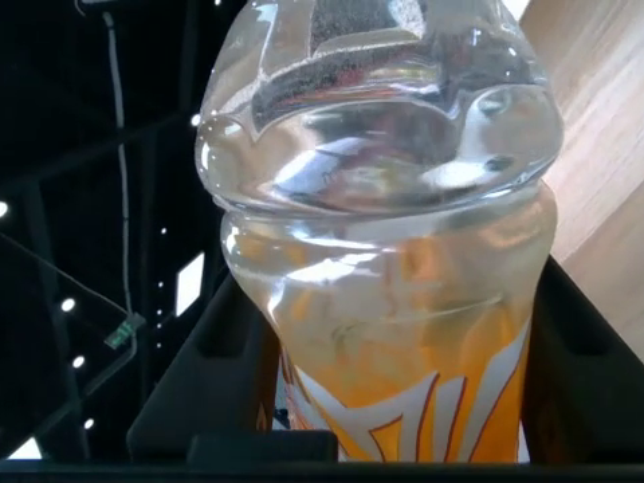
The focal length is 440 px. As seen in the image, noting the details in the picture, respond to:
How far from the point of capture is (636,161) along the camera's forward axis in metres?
0.379

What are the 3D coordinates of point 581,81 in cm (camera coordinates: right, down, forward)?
(22.7, -14.0, 36.6)

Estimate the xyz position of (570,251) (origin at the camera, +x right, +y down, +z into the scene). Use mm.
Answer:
(266, 11, 450)

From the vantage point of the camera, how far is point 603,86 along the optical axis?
36.0 cm

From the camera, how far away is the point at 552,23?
1.150ft

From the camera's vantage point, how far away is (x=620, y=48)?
34.0 centimetres

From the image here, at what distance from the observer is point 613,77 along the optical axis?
35.3 cm

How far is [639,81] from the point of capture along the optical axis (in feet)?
1.136

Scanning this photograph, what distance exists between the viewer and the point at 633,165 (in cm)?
38.1

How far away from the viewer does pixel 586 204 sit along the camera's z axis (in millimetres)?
421

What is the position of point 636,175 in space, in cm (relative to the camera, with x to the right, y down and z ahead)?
(29.1, -6.2, 38.3)

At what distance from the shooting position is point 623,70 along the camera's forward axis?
1.141 ft
